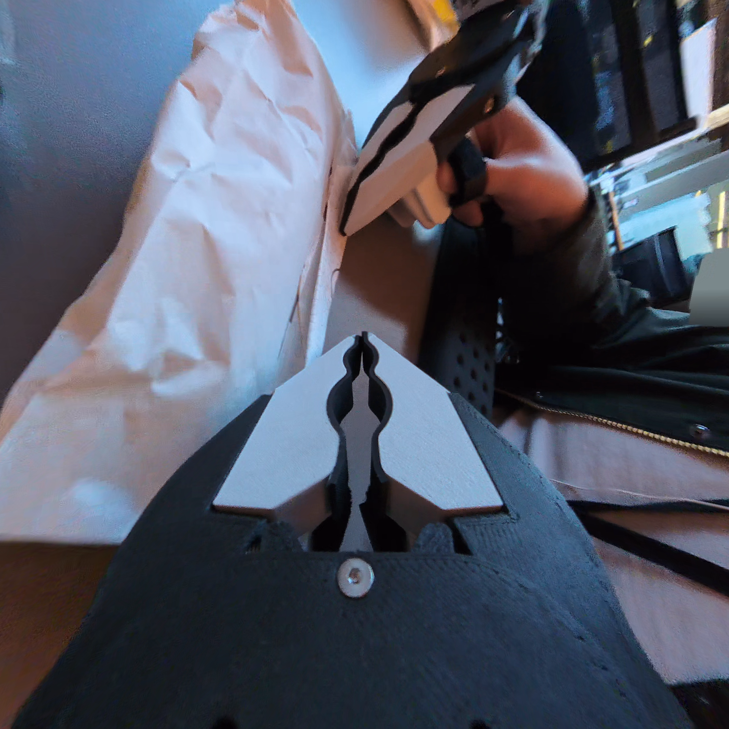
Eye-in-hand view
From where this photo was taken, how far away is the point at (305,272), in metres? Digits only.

0.155

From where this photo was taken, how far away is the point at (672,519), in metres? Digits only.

0.215

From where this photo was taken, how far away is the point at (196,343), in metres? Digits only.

0.090

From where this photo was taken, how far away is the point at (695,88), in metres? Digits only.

2.439

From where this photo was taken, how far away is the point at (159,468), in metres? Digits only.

0.086

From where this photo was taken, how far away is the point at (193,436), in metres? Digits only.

0.091

